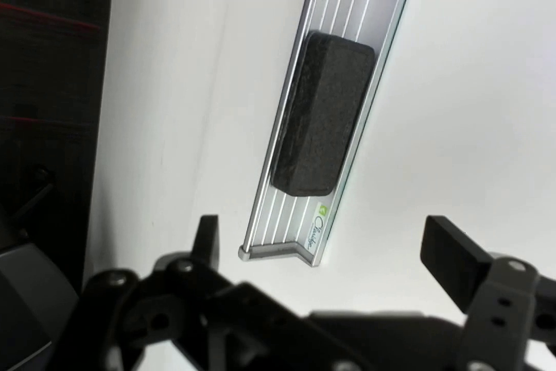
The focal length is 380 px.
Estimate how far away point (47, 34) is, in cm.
105.5
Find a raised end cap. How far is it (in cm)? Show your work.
Position in the image: (277, 251)
Opposite edges: (239, 248), (313, 254)
Apparent size = √((313 − 239)² + (254 − 248)²) = 74 px
Real size ≈ 7.2 cm
Depth = focal length × real size / apparent size = 380 × 7.2 / 74 = 37.0 cm
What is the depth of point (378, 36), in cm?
28.9
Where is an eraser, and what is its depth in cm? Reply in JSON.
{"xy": [324, 114], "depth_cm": 28.0}
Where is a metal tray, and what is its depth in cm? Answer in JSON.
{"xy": [285, 221], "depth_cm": 34.7}
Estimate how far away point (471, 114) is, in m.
0.249
